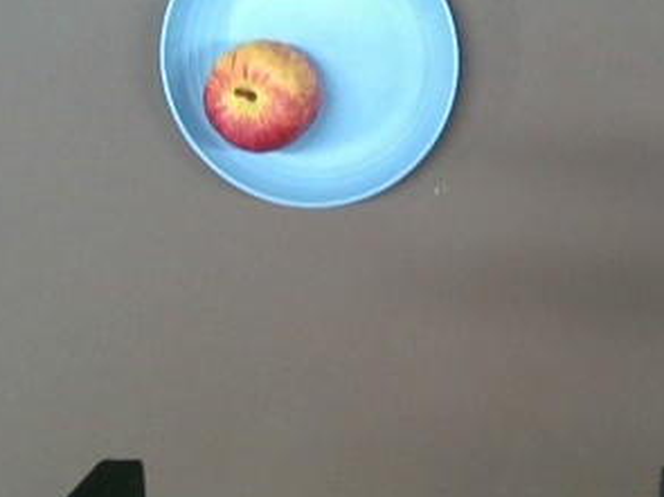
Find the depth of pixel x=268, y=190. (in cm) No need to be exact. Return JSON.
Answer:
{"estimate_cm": 62}
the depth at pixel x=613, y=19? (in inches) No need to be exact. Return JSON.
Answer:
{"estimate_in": 23}
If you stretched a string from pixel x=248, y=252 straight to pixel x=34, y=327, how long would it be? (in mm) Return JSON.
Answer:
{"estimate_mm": 171}
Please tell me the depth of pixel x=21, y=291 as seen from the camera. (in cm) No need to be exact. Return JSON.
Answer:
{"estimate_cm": 68}
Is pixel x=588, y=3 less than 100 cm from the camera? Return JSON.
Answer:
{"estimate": true}
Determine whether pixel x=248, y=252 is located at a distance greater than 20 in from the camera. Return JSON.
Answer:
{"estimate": true}
